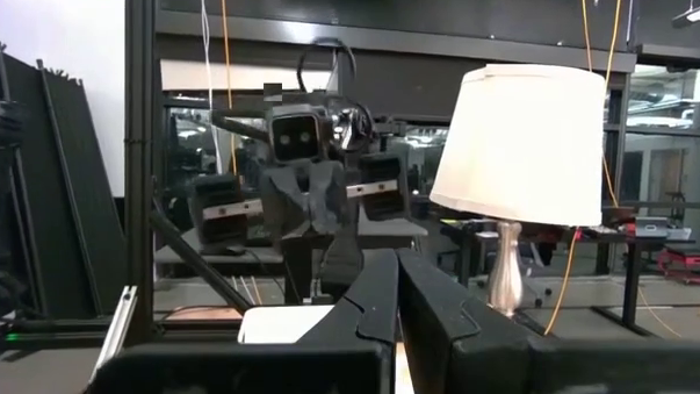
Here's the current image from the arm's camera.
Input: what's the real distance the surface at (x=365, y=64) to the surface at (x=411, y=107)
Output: About 0.61m
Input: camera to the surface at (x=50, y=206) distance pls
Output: About 2.64m
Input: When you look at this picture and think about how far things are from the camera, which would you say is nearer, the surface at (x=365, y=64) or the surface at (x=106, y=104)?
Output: The surface at (x=106, y=104)
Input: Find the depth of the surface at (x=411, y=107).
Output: About 3.68m
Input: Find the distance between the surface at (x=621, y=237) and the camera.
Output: About 2.81m
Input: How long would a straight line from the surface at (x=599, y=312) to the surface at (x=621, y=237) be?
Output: About 1.13m
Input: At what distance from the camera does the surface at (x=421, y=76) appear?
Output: About 3.66m
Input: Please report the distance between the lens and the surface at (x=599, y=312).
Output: About 3.53m
